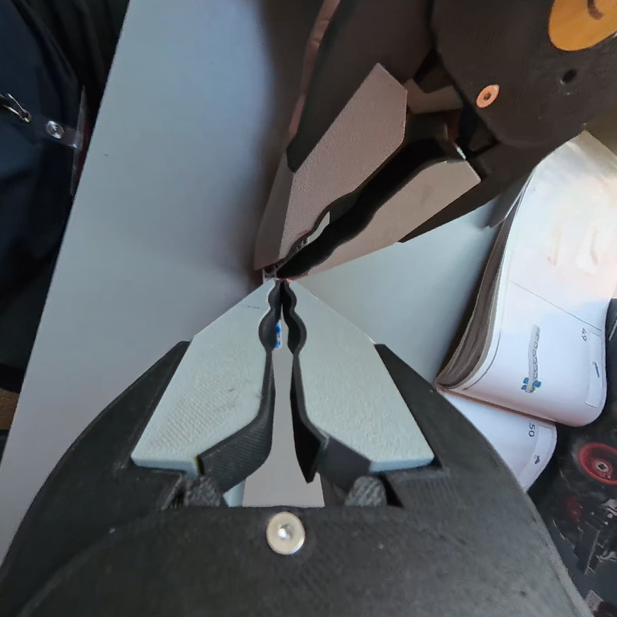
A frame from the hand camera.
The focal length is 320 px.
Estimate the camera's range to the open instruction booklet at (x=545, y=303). 233 mm
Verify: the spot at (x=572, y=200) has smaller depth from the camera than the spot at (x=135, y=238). Nope
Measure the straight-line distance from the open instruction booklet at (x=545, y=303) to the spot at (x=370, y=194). 171 mm
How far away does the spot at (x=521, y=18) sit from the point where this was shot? 88 mm
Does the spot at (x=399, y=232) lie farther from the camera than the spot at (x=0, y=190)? Nope
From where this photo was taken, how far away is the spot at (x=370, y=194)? 140 mm
